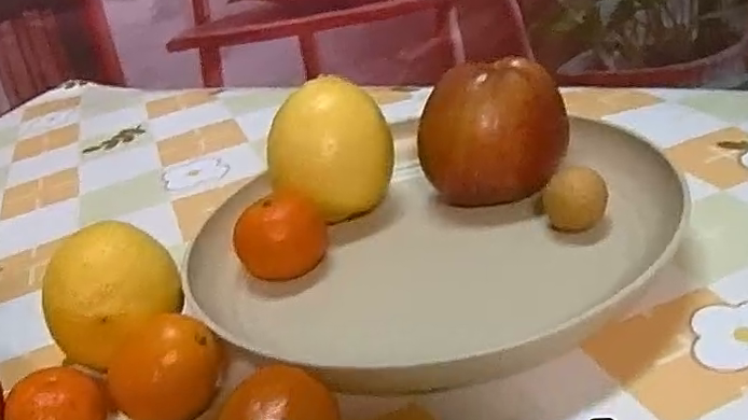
**Taking image rows numbered from the bottom, is the row of the apple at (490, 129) minus the row of the small orange at (167, 367) negative or positive?**
positive

**To give the lemon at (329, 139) more sideways clearance from the apple, which way should the lemon be slid in the image, left or right?**
left

**Sliding the lemon toward the small orange at (167, 367)? Push it right or left, as the camera sees it?**
left

**If the small orange at (167, 367) were shoved sideways into the apple, which side of the small orange at (167, 367) would take the hit, left or right, as the camera sees it?**
right

